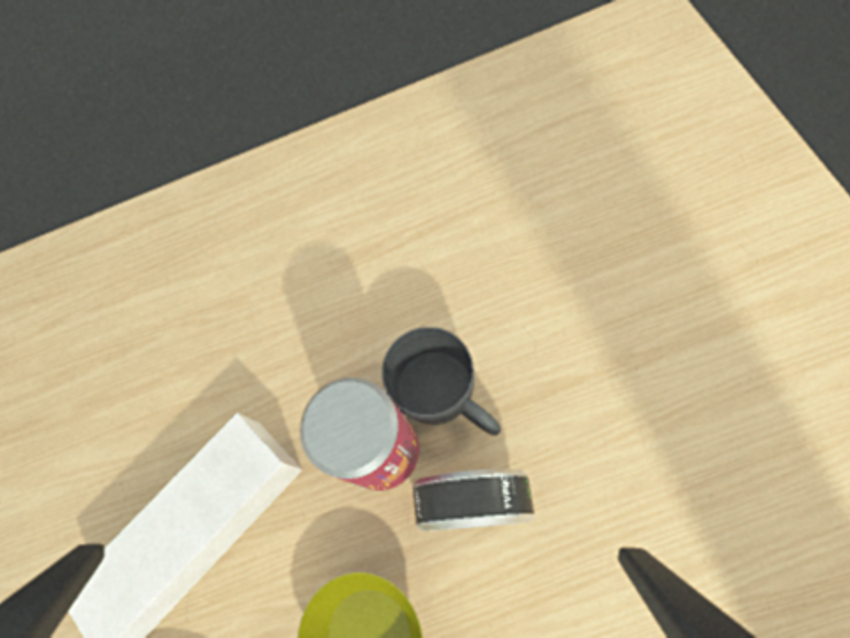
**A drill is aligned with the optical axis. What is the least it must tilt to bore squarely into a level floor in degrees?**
22

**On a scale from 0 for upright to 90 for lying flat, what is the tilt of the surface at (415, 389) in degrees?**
90

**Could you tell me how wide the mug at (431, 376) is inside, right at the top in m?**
0.069

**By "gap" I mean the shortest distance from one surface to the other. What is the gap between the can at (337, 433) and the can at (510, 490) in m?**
0.013

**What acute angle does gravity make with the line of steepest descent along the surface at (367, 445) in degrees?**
90

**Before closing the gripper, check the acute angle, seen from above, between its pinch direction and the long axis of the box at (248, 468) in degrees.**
46

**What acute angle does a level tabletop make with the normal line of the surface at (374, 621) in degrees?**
90

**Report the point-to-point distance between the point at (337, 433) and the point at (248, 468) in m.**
0.117

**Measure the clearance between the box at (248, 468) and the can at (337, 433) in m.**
0.038

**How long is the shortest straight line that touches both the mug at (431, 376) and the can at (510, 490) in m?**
0.029

